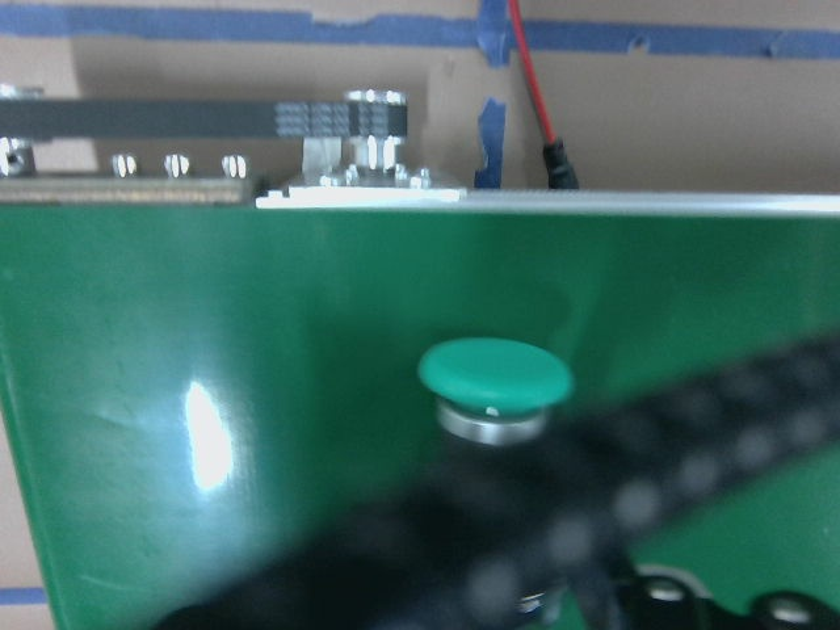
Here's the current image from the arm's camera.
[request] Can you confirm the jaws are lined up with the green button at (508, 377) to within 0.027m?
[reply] No.
